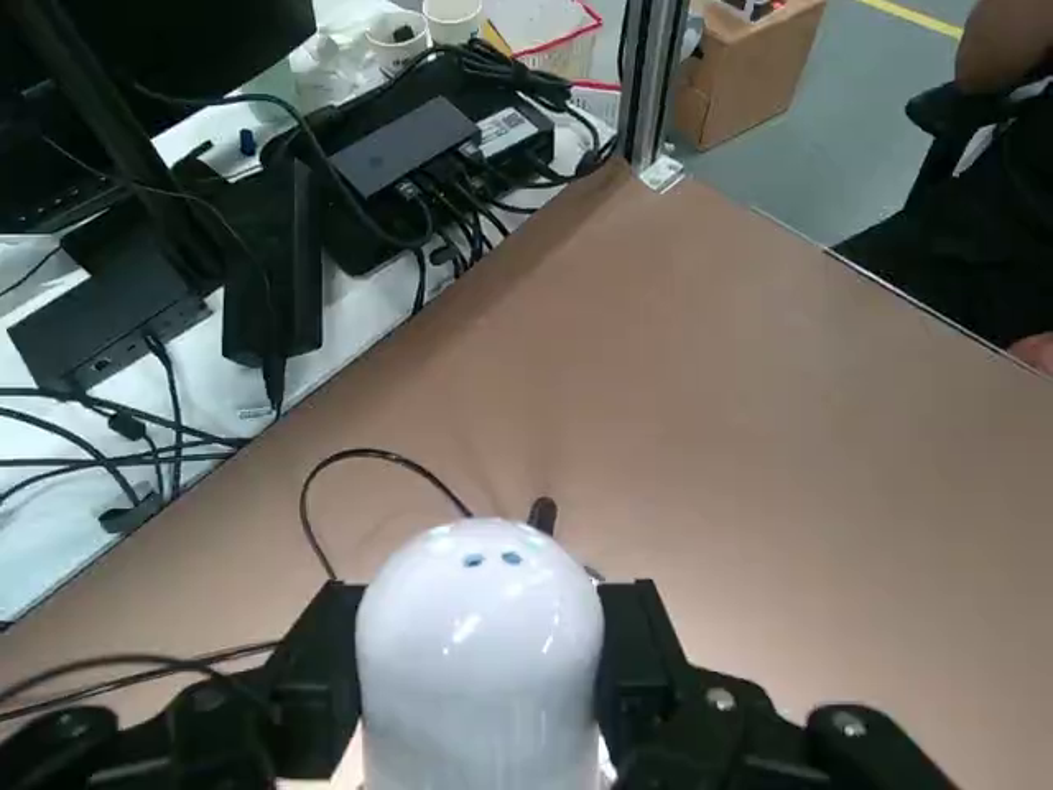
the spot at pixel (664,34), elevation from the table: 143 millimeters.
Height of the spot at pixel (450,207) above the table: 41 millimeters.
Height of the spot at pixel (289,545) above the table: 0 millimeters.
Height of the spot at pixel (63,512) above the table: 0 millimeters.
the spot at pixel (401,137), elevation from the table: 70 millimeters.
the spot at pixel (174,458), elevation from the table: 16 millimeters.
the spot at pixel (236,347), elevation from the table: 28 millimeters.
